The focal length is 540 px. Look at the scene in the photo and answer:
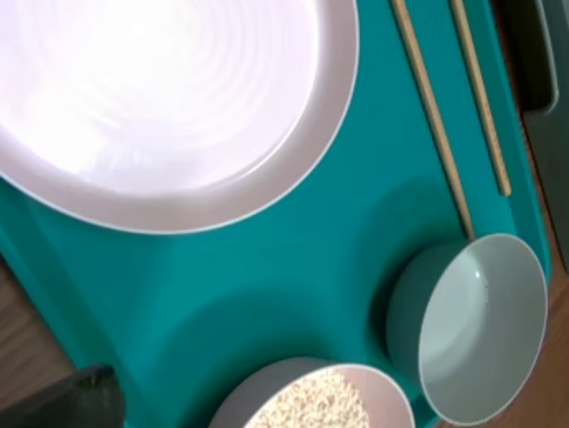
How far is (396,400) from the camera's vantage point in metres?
0.287

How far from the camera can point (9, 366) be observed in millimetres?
247

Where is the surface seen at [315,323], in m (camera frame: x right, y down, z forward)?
(0.019, 0.063, 0.313)

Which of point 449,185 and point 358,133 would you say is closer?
point 358,133

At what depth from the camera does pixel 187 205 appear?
0.863 feet

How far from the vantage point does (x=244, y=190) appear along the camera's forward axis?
273mm

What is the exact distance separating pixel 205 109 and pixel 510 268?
222mm

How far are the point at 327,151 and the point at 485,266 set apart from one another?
0.143m

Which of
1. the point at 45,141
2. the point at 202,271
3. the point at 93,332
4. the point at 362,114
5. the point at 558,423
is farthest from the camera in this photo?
the point at 558,423

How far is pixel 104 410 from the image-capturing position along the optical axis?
96 millimetres

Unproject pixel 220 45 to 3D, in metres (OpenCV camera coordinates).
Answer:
(-0.030, -0.081, 0.266)

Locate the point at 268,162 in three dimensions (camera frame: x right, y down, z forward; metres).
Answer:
(-0.007, -0.026, 0.280)

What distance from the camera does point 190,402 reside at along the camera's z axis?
0.284 m

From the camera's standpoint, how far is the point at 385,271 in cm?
33.3

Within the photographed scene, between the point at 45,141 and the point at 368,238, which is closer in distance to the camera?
the point at 45,141

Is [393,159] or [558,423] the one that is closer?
[393,159]

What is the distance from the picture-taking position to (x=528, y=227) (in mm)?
383

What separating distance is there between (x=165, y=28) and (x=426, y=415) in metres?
0.279

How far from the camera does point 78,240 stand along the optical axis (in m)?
0.251

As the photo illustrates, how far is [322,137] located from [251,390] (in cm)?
13.2

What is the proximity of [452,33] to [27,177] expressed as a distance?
0.843 ft

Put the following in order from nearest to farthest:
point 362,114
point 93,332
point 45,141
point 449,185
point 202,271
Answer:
point 45,141 < point 93,332 < point 202,271 < point 362,114 < point 449,185

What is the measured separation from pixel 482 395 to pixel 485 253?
94mm
